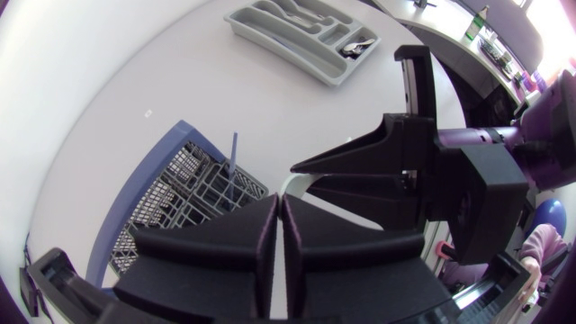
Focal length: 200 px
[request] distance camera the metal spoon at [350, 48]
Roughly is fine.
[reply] about 466 millimeters
